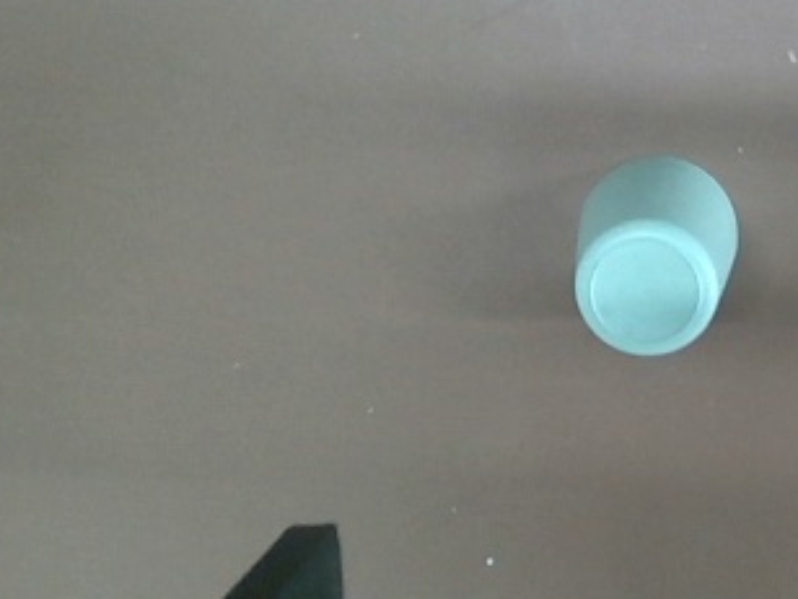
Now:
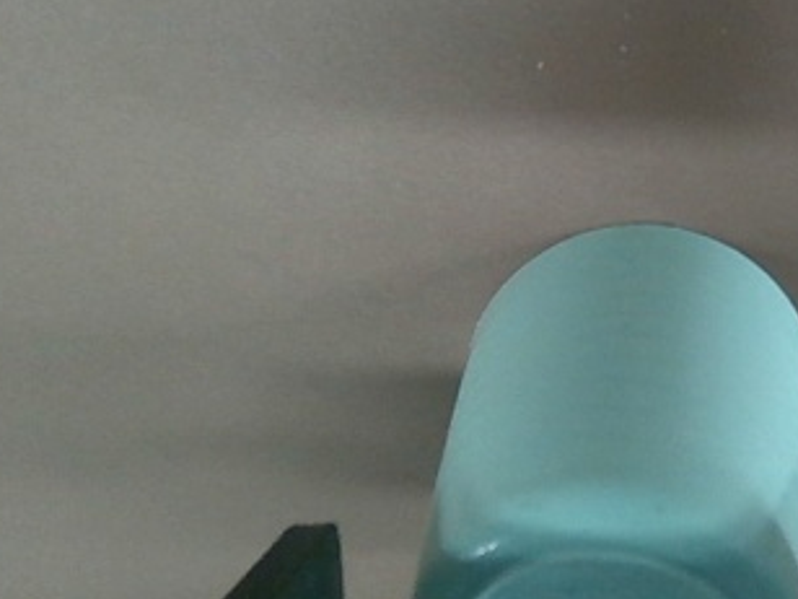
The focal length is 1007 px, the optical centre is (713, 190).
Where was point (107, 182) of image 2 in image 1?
[424, 142]
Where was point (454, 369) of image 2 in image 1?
[576, 217]
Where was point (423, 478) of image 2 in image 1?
[558, 280]
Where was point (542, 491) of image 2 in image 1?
[625, 224]
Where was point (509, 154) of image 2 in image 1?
[600, 125]
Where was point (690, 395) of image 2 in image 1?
[677, 206]
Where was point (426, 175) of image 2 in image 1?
[564, 135]
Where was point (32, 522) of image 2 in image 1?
[375, 306]
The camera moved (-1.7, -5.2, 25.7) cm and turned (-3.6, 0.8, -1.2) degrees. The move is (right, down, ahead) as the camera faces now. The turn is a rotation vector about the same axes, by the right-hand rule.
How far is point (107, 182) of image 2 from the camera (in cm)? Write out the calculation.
Match in image 1: (424, 142)
Lens distortion: small
Without the rotation = (424, 142) rotated by (3.6, -0.8, 1.2) degrees = (409, 72)
Parallax in x = 409 - 107 = 302 px
Pixels from centre = 409 - 713 = -304 px
Depth = (focal length · move right - pixels from centre · move ahead) / parallax = (1007 · (-1.7) - (-304) · 25.7) / 302 = (-1711.9 - (-7812.8)) / 302 = 6100.9 / 302 = 20.2 cm
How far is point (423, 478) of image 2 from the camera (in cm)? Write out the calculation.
Match in image 1: (558, 280)
Lens distortion: small
Without the rotation = (558, 280) rotated by (3.6, -0.8, 1.2) degrees = (543, 213)
Parallax in y = 213 - 478 = -265 px
Pixels from centre = 213 - 190 = 23 px
Depth = (focal length · move down - pixels from centre · move ahead) / parallax = (1007 · (-5.2) - 23 · 25.7) / (-265) = (-5236.4 - 591.1) / (-265) = -5827.5 / (-265) = 22.0 cm
